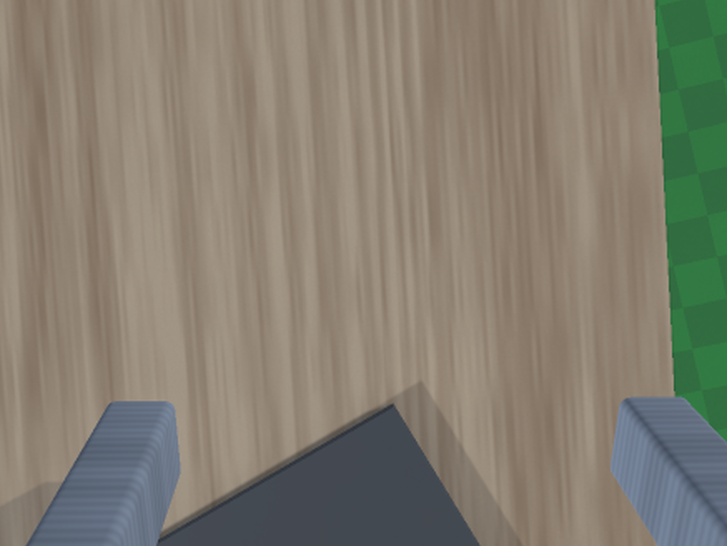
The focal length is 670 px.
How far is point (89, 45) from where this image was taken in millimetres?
185

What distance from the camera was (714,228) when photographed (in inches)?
7.07

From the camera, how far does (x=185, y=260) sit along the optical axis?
0.617 feet

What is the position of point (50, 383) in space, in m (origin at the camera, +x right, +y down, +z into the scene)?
(-0.092, 0.032, 0.193)

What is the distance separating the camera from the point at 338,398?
188 millimetres

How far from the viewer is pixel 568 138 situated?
180mm

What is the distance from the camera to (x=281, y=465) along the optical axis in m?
0.190

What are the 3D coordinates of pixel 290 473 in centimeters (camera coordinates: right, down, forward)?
(-2.0, 5.5, 18.6)

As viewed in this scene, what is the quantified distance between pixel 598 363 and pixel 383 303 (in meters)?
0.059

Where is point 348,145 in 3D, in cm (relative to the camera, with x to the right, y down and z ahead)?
(-0.4, -3.5, 18.3)

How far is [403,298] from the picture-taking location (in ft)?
0.608

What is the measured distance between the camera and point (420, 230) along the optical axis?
18.4 centimetres

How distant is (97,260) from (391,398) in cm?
9.3

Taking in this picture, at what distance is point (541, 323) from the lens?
0.184 meters
